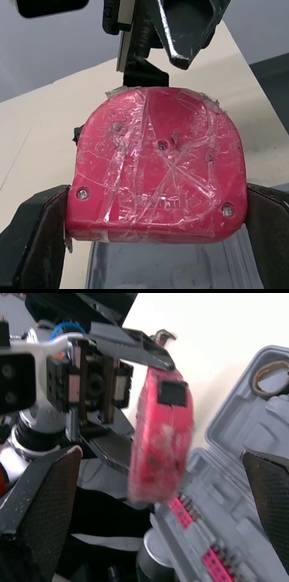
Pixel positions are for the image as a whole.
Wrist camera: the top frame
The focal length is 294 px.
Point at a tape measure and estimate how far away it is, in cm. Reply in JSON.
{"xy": [155, 171], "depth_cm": 9.5}
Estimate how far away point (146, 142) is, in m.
0.099
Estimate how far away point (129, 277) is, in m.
0.243
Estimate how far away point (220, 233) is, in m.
0.089
